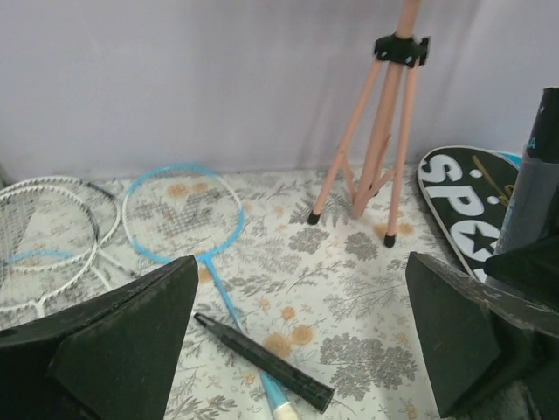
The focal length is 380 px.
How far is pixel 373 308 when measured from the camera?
55.3 cm

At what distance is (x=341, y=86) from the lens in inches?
26.59

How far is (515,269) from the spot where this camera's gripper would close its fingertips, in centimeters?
20.9

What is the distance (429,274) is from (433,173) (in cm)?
67.2

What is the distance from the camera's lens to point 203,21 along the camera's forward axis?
572mm

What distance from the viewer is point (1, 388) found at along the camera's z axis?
5.8 cm

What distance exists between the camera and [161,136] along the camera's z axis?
2.305 feet

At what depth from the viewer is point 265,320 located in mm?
535

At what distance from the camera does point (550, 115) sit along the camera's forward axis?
0.822ft

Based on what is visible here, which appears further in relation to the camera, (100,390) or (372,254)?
(372,254)

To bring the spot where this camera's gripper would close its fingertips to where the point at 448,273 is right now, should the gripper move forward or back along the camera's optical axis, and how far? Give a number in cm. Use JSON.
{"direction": "back", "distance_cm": 3.6}

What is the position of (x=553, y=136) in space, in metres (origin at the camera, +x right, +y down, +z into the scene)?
(0.193, -0.052, 0.249)

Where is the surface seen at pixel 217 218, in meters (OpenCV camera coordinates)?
(-0.107, 0.015, 0.668)

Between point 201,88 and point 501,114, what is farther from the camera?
point 501,114

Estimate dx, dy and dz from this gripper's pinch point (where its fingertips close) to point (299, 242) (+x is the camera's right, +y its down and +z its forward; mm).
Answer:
(25, 35, 489)

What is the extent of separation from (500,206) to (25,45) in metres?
0.827

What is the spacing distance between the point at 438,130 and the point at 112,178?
2.189 feet

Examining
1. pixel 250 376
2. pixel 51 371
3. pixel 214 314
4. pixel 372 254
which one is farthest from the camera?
pixel 372 254

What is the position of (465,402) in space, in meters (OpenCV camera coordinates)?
(0.047, 0.049, 0.091)

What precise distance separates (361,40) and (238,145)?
0.294 meters

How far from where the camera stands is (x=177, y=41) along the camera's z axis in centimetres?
58.9

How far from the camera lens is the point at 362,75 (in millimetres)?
666

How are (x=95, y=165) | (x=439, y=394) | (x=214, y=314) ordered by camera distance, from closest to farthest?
(x=439, y=394)
(x=214, y=314)
(x=95, y=165)

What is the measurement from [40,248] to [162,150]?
257 mm

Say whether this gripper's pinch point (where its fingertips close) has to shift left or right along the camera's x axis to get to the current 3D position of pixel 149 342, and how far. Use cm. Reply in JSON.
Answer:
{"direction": "left", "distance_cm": 4.5}

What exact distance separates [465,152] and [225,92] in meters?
0.510

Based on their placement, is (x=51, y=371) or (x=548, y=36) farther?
(x=548, y=36)
